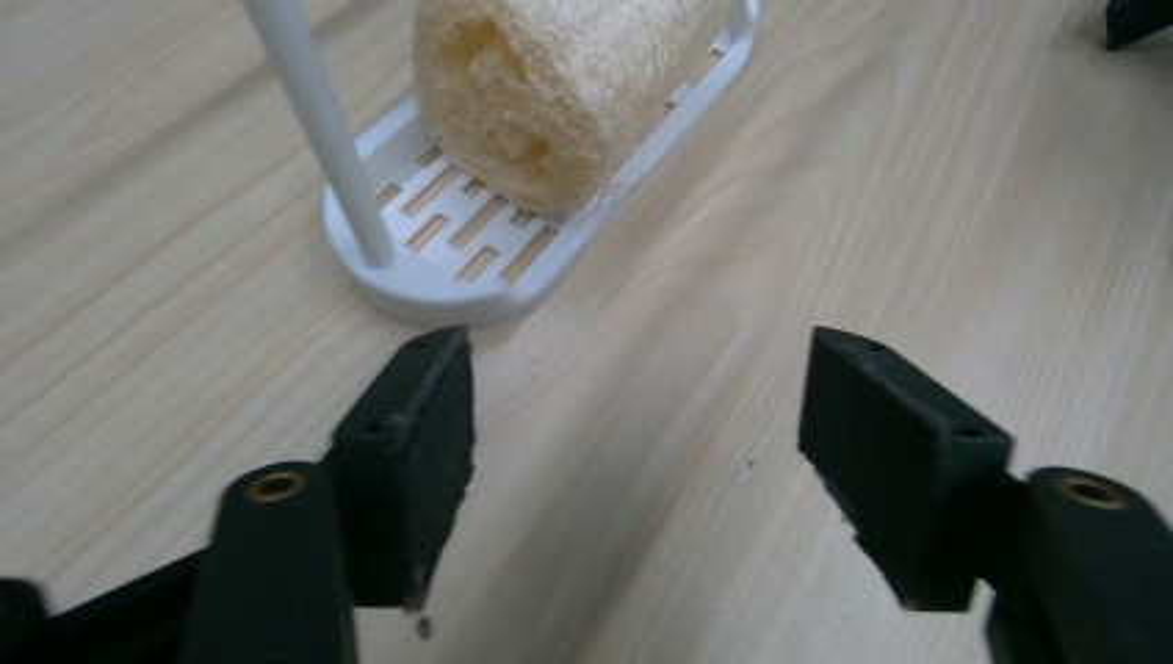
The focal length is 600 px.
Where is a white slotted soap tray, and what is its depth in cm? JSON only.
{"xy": [482, 258], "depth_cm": 16.7}
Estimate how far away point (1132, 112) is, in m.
0.211
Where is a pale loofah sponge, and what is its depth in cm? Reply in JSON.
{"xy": [549, 76], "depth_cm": 13.2}
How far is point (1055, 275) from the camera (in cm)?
17.7
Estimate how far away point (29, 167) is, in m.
0.174
